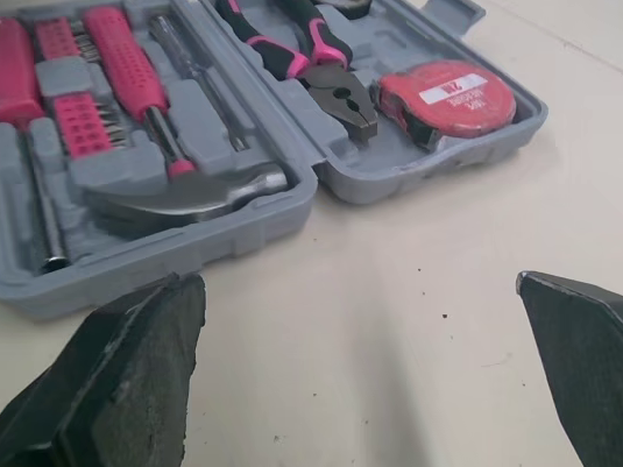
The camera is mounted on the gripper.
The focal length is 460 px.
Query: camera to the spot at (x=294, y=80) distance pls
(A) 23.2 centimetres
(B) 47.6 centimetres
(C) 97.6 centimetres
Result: A
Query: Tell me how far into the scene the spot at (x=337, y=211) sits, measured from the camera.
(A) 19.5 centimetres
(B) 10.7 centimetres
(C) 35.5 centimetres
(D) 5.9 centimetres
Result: A
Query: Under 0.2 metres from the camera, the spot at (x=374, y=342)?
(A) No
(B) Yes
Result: B
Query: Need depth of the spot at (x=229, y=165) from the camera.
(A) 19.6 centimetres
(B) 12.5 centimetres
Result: A
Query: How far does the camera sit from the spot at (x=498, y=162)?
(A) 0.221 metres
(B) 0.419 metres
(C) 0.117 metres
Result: A
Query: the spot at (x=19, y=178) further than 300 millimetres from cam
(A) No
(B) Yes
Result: A
